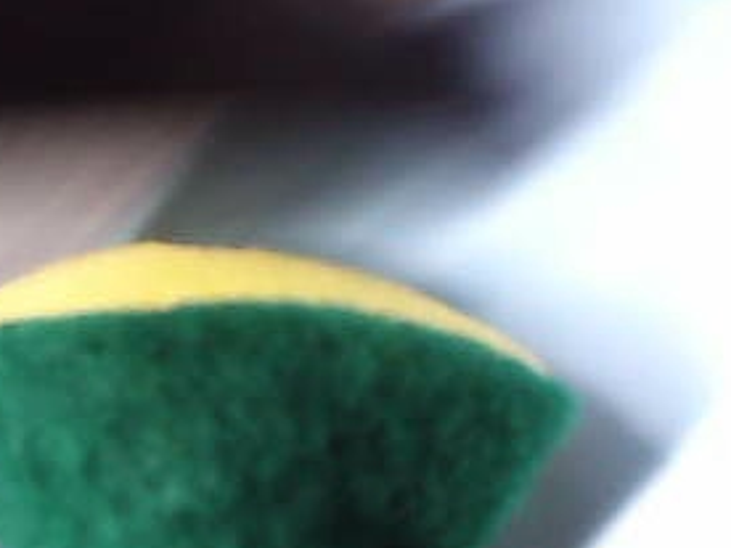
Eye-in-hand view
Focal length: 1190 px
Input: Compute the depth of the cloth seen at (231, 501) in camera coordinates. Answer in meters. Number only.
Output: 0.090
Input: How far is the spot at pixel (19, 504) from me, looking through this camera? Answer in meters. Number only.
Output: 0.093
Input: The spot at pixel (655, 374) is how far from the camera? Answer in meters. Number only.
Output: 0.179
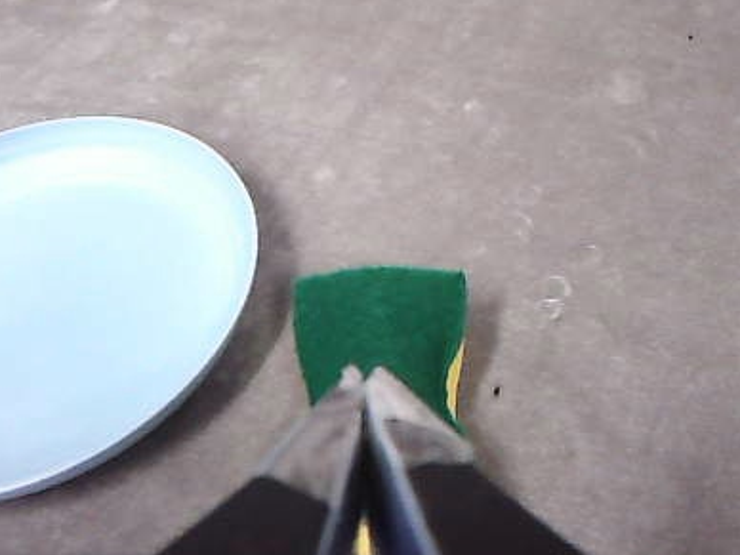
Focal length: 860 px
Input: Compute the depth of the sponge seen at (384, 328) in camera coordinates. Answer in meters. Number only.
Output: 0.307
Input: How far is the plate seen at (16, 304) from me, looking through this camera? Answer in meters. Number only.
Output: 0.374
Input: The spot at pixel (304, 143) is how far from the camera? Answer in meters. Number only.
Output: 0.426
